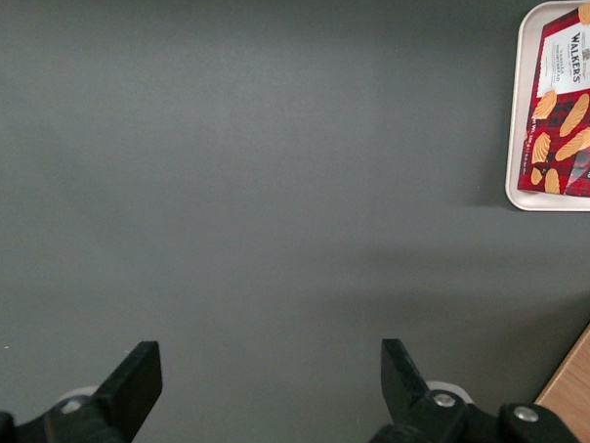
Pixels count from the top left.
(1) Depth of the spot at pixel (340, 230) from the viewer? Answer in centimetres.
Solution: 55.3 centimetres.
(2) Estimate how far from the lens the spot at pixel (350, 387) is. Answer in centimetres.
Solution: 59.3 centimetres.
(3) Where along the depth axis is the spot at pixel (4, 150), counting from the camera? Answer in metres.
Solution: 0.579 metres.
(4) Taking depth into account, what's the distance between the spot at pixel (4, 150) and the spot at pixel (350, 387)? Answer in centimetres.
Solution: 64.9 centimetres.
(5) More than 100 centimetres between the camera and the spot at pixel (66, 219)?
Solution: No.
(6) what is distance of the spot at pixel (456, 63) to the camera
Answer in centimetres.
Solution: 50.3 centimetres.
